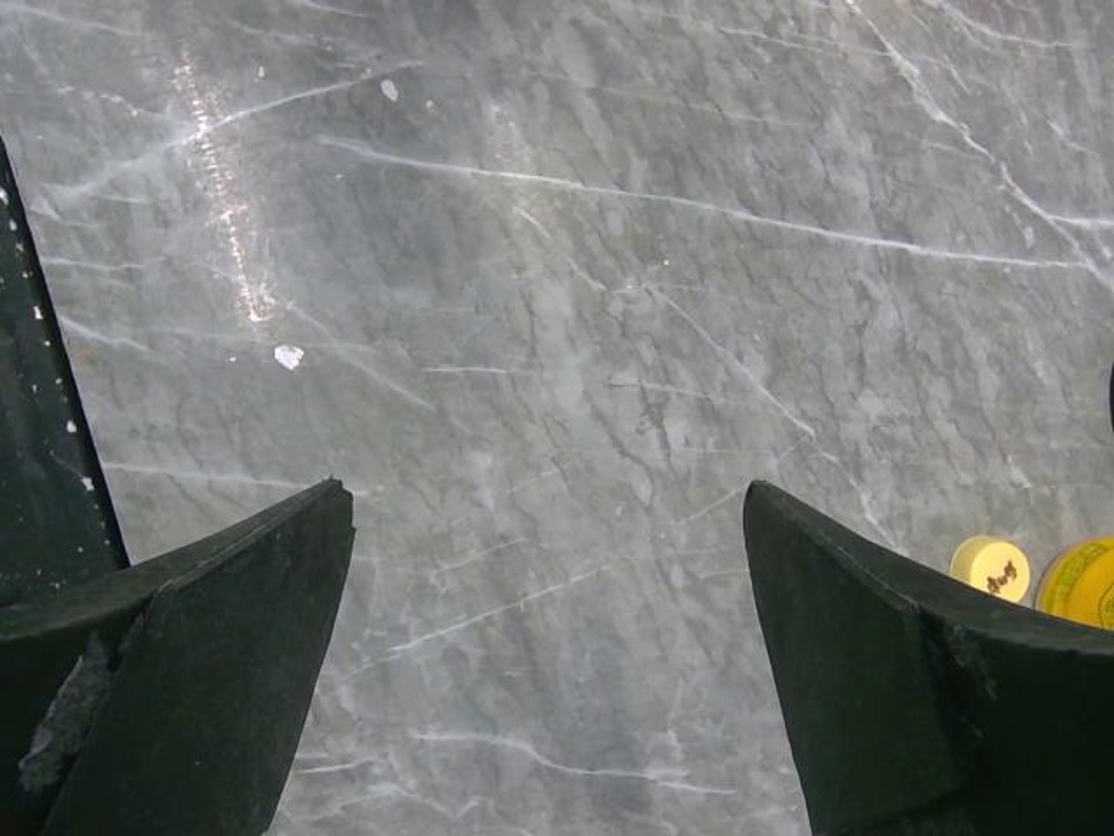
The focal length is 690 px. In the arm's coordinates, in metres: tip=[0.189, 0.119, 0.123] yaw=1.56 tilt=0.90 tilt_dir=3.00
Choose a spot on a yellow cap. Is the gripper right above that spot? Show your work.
Yellow cap: at (993, 565)
Where the gripper would land: (510, 466)
Error right in the picture ≈ 0.202 m
Error up in the picture ≈ -0.042 m
Picture right, in the arm's axes = (cos(yaw), sin(yaw)) = (cos(1.56), sin(1.56)) = (0.011, 1.000)
Picture up, in the arm's axes = (-sin(yaw), cos(yaw)) = (-1.000, 0.011)
Move = error right × picture right + error up × picture up = 0.202 × (0.011, 1.000) + (-0.042) × (-1.000, 0.011) = (0.044, 0.202) m
New position = tip + move = (0.189, 0.119) + (0.044, 0.202) = (0.233, 0.321) m
Distance to move = √(0.044² + 0.202²) = 0.207 m
Lined up (within 0.02 m)? 0.207 ≥ 0.02, so no
